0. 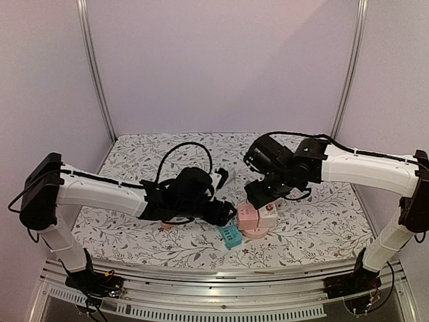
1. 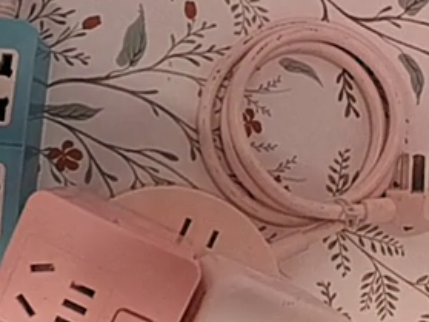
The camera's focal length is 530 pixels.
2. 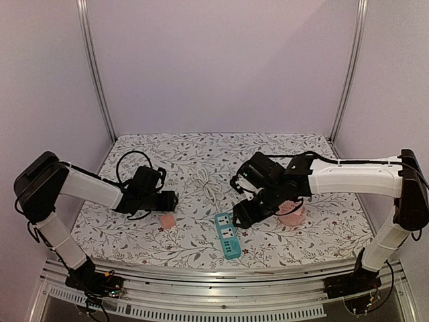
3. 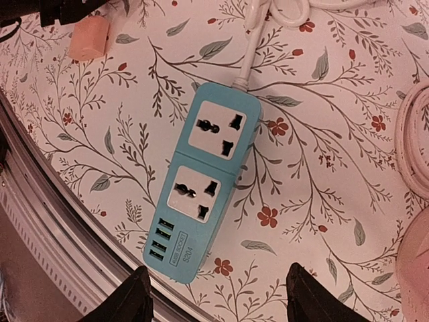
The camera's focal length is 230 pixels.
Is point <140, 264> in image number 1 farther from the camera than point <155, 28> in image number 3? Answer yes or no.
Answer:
No
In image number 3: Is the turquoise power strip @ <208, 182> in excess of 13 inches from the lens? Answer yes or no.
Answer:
No
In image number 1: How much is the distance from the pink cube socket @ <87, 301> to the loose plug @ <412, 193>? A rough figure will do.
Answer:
7 inches
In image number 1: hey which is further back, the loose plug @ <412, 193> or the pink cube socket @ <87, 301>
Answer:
The loose plug
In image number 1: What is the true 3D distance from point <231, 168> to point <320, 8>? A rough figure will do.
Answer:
4 inches
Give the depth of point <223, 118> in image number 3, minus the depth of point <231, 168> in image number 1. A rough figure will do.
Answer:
-4 inches
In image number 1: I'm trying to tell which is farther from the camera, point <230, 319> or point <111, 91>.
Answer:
Point <111, 91>
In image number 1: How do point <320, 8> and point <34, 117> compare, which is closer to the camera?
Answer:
Point <34, 117>
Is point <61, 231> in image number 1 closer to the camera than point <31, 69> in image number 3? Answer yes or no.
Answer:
Yes
